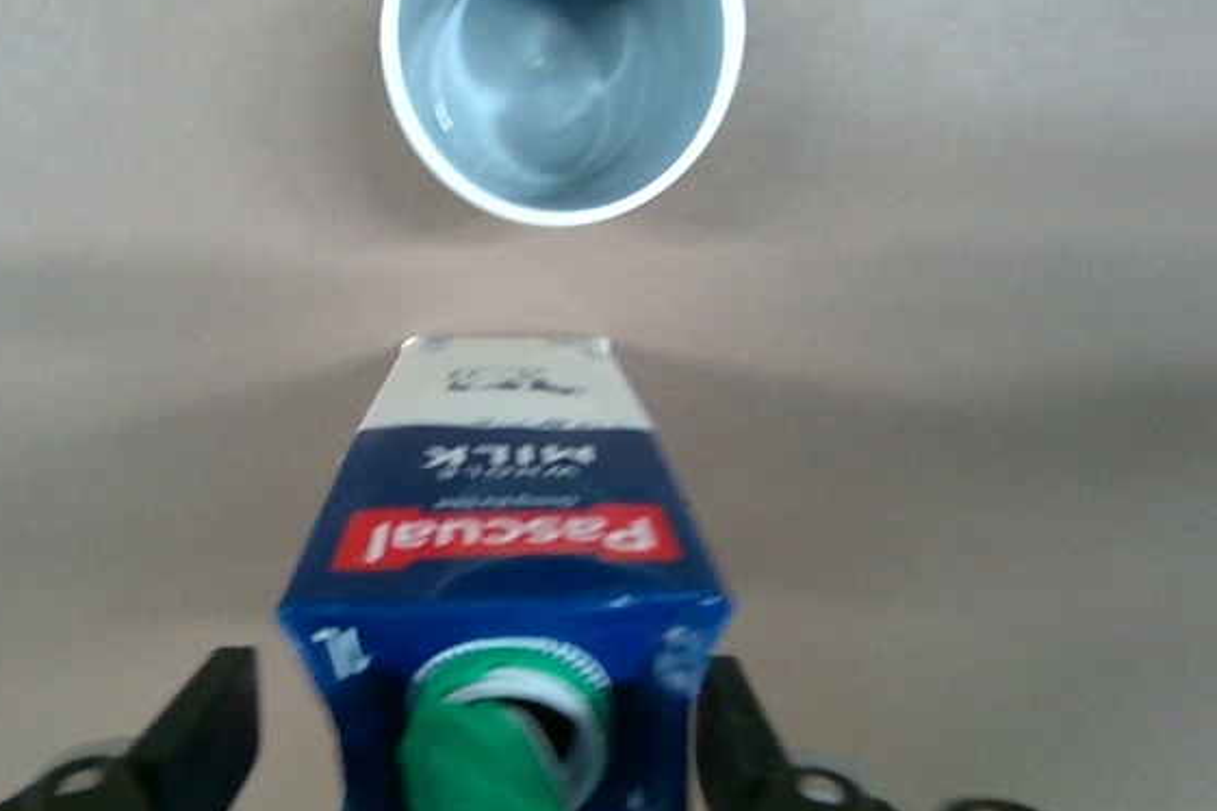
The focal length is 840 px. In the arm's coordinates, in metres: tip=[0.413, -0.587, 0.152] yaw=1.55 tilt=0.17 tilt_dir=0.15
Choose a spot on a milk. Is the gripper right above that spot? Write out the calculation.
Milk: at (506, 577)
Spot straight below the gripper: (476, 708)
Offset right in the picture ≈ 0.007 m
Offset up in the picture ≈ 0.039 m
Picture right, in the arm's axes = (cos(yaw), sin(yaw)) = (cos(1.55), sin(1.55)) = (0.021, 1.000)
Picture up, in the arm's axes = (-sin(yaw), cos(yaw)) = (-1.000, 0.021)
Move = offset right * picture right + offset up * picture up = 0.007 * (0.021, 1.000) + 0.039 * (-1.000, 0.021) = (-0.039, 0.008) m
New position = tip + move = (0.413, -0.587) + (-0.039, 0.008) = (0.374, -0.579) m
Length of the move = sqrt((-0.039)^2 + 0.008^2) = 0.040 m
Lined up (within 0.02 m)? 0.040 >= 0.02, so no
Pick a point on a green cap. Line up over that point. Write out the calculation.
Green cap: at (491, 764)
Spot straight below the gripper: (476, 708)
Offset right in the picture ≈ 0.005 m
Offset up in the picture ≈ 0.022 m, after correcting for the viewing angle (in raw pixels, the point is below the landing spot)
Picture right, in the arm's axes = (cos(yaw), sin(yaw)) = (cos(1.55), sin(1.55)) = (0.021, 1.000)
Picture up, in the arm's axes = (-sin(yaw), cos(yaw)) = (-1.000, 0.021)
Move = offset right * picture right + offset up * picture up = 0.005 * (0.021, 1.000) + 0.022 * (-1.000, 0.021) = (-0.022, 0.005) m
New position = tip + move = (0.413, -0.587) + (-0.022, 0.005) = (0.391, -0.582) m
Length of the move = sqrt((-0.022)^2 + 0.005^2) = 0.023 m
Lined up before the move (within 0.02 m)? 0.023 >= 0.02, so no
